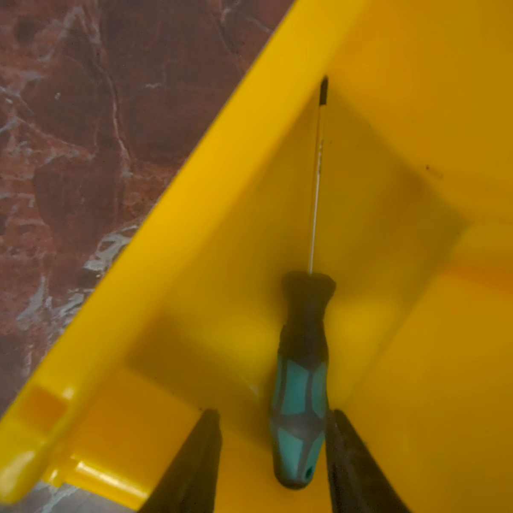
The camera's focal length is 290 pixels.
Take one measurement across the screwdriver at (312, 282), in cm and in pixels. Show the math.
Physical size ≈ 2.3 cm
Endpoints: (282, 280), (335, 285)
Apparent size = √((335 − 282)² + (285 − 280)²) = 53 px
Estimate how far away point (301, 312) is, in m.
0.117
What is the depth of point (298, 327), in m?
0.116
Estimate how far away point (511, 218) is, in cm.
11.6
